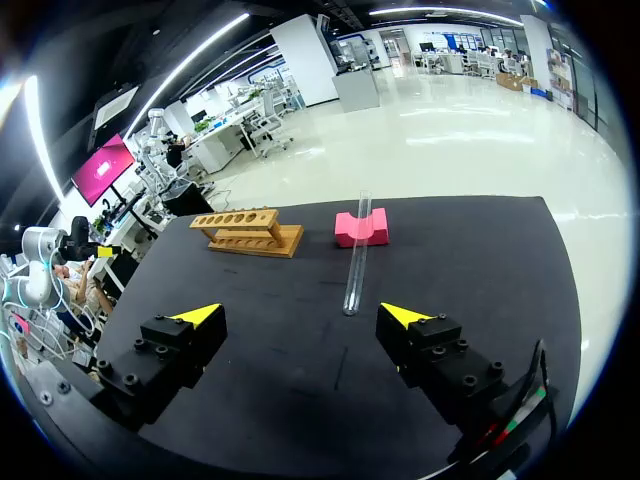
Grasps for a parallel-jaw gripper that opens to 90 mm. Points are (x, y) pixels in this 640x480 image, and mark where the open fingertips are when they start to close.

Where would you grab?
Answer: [[356, 213], [394, 236]]

